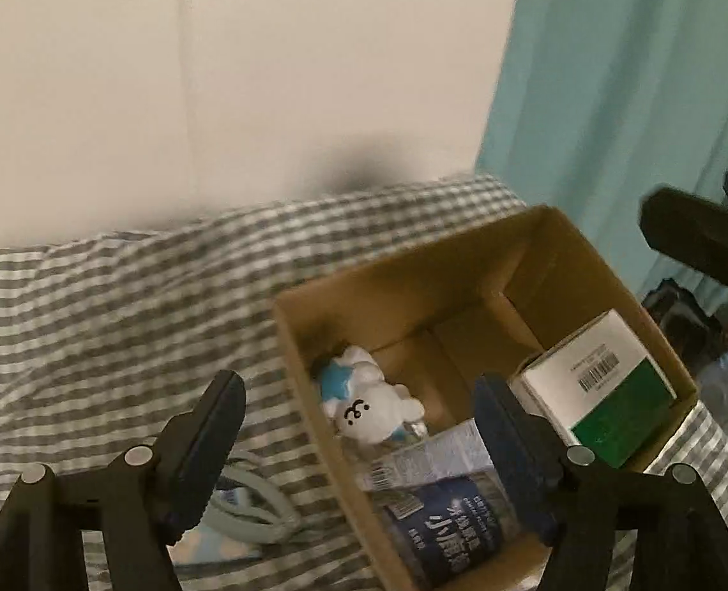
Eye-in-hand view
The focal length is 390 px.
Which is farther from the spot the photo was taken from, the point at [227, 388] or the point at [543, 70]?
the point at [543, 70]
please estimate depth for the point at [227, 105]
[millimeters]
299mm
In this photo, does the point at [418, 391] lie less than 430mm from the point the shot was taken from? (yes/no)
yes
